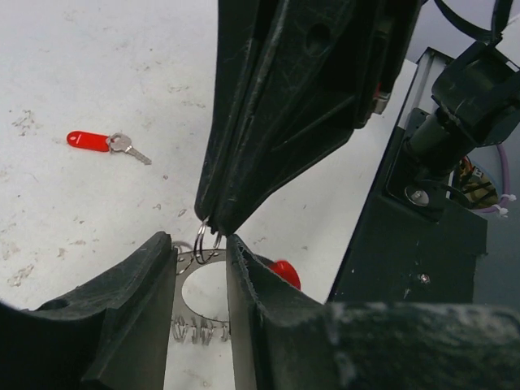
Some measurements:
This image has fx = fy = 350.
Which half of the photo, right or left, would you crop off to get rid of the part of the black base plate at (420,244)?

right

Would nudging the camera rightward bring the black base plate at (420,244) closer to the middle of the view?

yes

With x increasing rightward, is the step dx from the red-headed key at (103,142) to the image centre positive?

yes

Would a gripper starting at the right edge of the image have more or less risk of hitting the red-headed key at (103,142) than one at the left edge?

less

